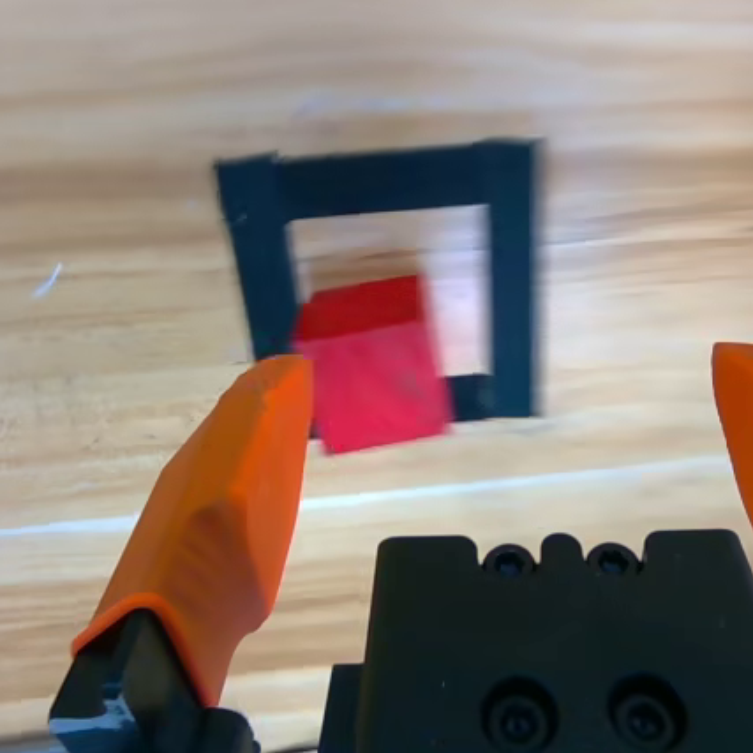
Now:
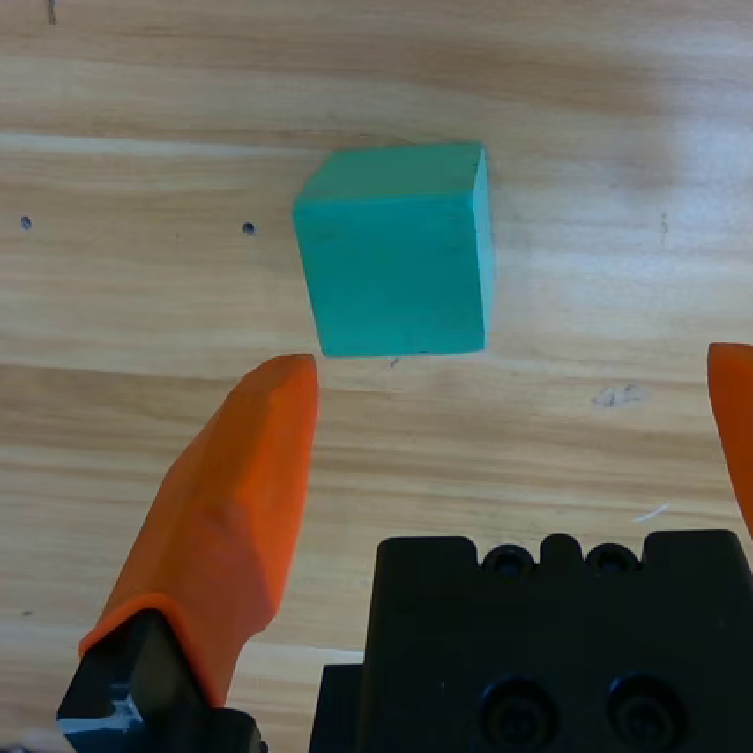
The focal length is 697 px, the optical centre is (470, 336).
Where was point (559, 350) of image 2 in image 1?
out of view
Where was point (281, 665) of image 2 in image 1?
out of view
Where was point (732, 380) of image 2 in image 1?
on the gripper
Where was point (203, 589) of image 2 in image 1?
on the gripper
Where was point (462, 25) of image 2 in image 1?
out of view
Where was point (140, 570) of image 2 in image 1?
on the gripper
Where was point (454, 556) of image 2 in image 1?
on the gripper
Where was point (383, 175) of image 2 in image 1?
out of view
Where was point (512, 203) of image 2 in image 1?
out of view
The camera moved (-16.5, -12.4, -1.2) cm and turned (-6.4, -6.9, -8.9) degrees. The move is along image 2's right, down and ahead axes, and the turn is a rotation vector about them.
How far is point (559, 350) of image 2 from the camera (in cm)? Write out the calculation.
In image 1: out of view, so can't triangulate
Depth by eye: about 21.1 cm
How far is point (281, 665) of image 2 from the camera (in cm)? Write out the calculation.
In image 1: out of view, so can't triangulate
Depth by eye: about 30.7 cm
